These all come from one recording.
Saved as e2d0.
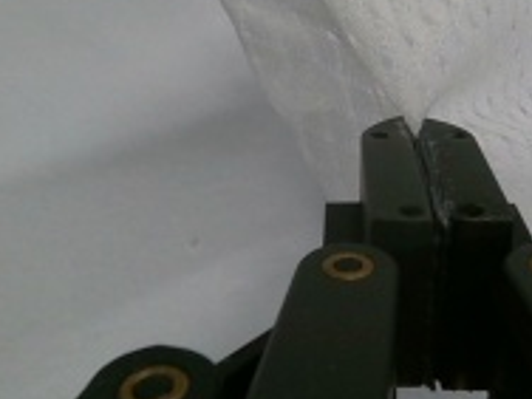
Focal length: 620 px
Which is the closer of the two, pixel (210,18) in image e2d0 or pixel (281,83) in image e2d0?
Pixel (281,83) in image e2d0.
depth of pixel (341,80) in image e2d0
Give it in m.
0.121 m.
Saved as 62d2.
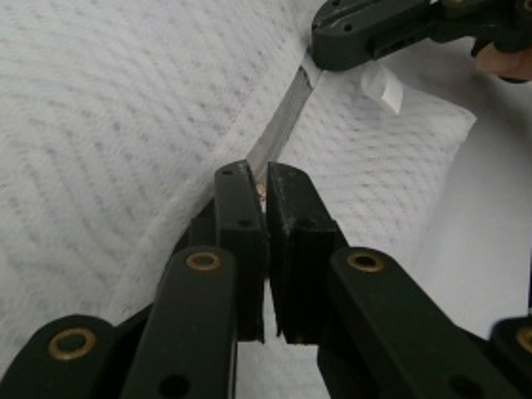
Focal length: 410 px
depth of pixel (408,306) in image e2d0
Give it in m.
0.079 m.
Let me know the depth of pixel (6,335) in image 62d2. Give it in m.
0.085 m.
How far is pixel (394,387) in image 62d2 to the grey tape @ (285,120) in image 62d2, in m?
0.109 m.
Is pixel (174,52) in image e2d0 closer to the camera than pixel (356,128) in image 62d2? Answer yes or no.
Yes.
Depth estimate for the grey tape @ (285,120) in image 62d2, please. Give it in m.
0.149 m.
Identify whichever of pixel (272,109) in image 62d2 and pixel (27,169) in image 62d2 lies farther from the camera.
Pixel (272,109) in image 62d2.
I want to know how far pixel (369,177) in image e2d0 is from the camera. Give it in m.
0.089 m.
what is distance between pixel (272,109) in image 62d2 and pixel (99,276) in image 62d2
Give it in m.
0.084 m.
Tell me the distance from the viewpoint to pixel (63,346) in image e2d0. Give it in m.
0.120 m.
